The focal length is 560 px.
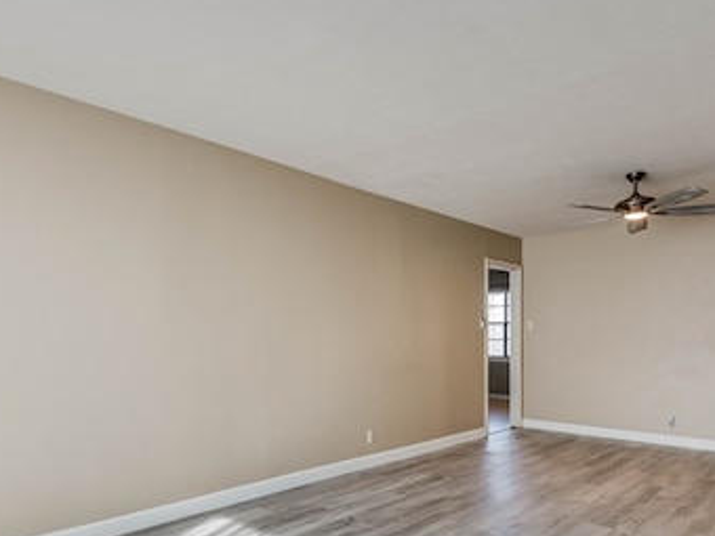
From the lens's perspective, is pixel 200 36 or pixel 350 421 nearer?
pixel 200 36

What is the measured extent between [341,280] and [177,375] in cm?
181

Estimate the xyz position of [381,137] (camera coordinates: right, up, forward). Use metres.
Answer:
(0.17, 0.89, 4.10)

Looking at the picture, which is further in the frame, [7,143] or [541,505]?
[541,505]

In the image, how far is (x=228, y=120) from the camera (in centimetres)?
381

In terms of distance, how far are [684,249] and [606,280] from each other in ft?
2.97

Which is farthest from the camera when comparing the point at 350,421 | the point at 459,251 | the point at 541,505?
the point at 459,251

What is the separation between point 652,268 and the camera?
21.6 ft

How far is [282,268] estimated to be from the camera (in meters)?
4.60

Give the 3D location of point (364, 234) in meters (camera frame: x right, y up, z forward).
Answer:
(0.07, 0.28, 5.40)

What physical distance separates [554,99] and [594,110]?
0.32 metres

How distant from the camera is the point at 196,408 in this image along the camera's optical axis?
387 centimetres

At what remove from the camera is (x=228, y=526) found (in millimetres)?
3533

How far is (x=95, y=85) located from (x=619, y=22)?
2.72m

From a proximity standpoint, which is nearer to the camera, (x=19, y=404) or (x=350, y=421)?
(x=19, y=404)

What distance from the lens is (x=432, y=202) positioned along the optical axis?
5.90 metres

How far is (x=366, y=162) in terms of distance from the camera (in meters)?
4.65

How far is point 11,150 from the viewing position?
128 inches

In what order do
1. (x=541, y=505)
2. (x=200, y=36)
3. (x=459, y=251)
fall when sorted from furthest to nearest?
(x=459, y=251), (x=541, y=505), (x=200, y=36)

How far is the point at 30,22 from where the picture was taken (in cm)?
270

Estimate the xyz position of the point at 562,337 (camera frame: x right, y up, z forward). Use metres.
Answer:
(2.67, -0.94, 7.25)

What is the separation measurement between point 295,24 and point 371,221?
9.51 ft

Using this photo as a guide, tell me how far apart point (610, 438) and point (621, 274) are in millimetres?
1992
